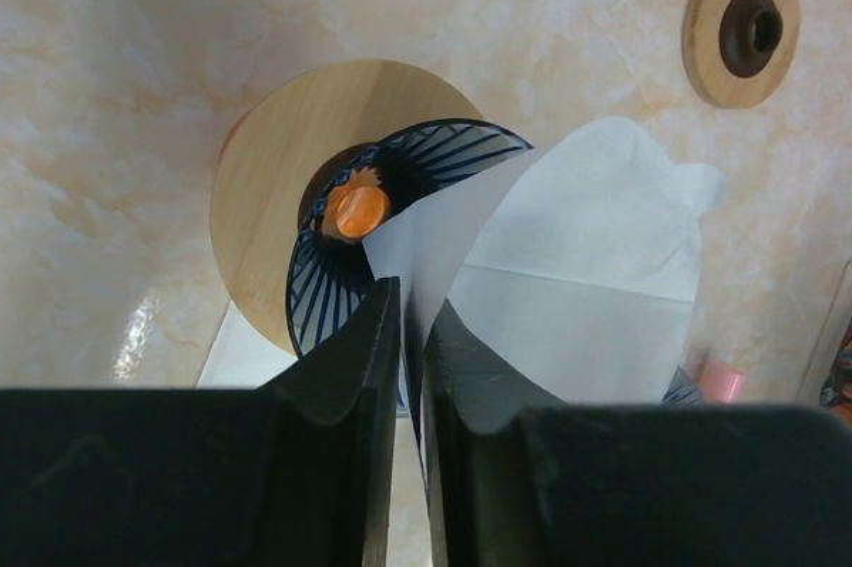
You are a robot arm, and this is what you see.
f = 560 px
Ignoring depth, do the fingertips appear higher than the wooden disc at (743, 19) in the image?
no

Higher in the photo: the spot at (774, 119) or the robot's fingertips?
the spot at (774, 119)

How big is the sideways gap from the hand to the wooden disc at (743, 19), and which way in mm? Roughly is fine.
right by 261 mm

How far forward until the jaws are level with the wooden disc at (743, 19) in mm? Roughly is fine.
about 322 mm

